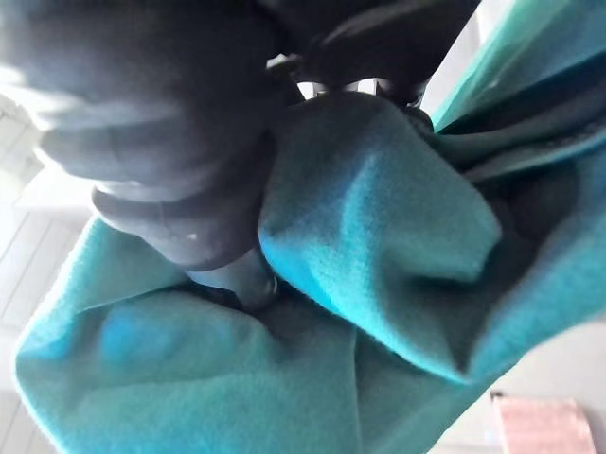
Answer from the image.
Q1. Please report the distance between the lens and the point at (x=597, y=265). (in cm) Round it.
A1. 5

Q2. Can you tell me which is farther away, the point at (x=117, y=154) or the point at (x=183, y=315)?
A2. point at (x=183, y=315)

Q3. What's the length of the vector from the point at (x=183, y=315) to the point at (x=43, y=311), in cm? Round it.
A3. 3

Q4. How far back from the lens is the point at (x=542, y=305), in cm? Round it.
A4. 7

